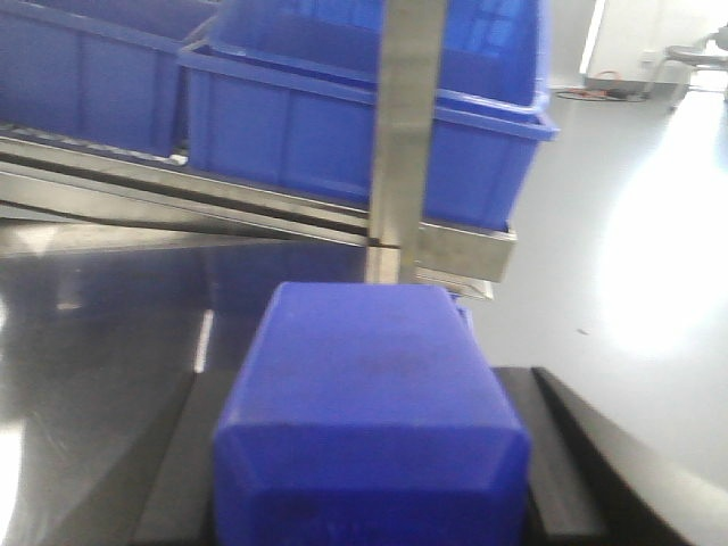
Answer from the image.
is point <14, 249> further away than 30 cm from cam yes
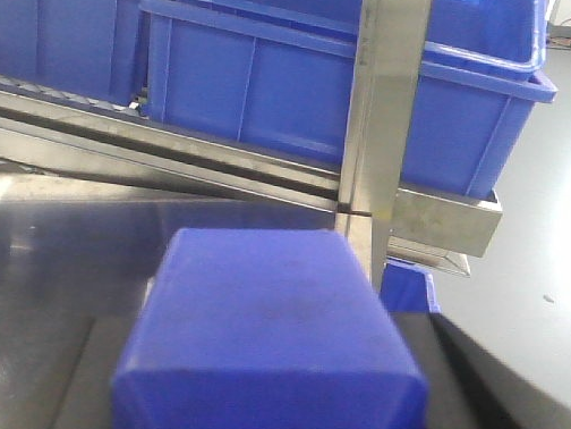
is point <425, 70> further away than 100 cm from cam no
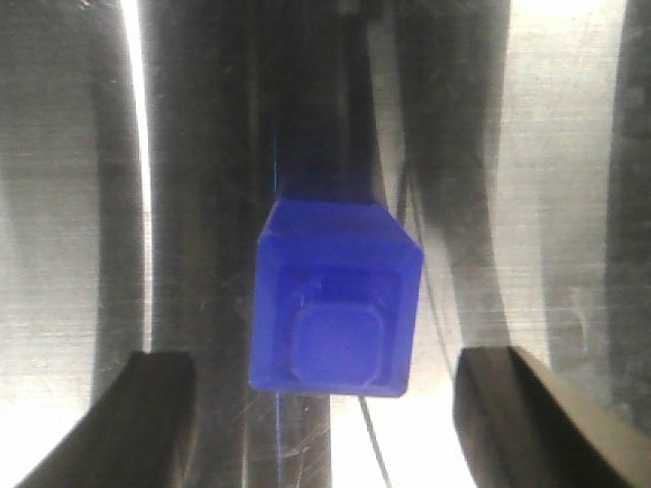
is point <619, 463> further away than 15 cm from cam no
